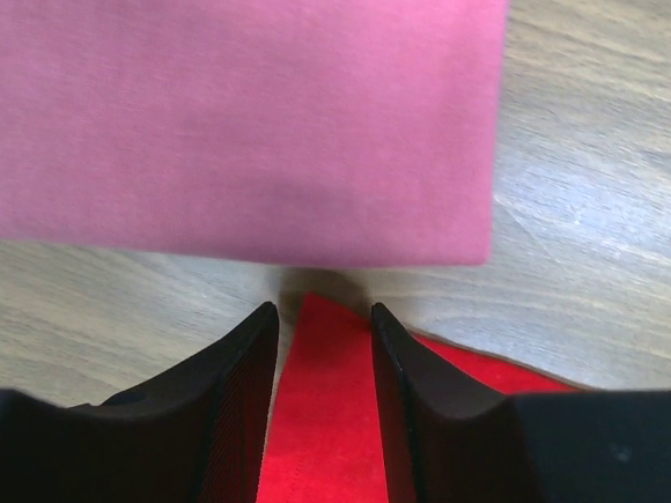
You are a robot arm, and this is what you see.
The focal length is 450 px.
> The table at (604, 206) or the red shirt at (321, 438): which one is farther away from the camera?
the red shirt
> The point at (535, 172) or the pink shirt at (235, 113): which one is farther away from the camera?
the point at (535, 172)
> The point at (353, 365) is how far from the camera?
about 6.4 in
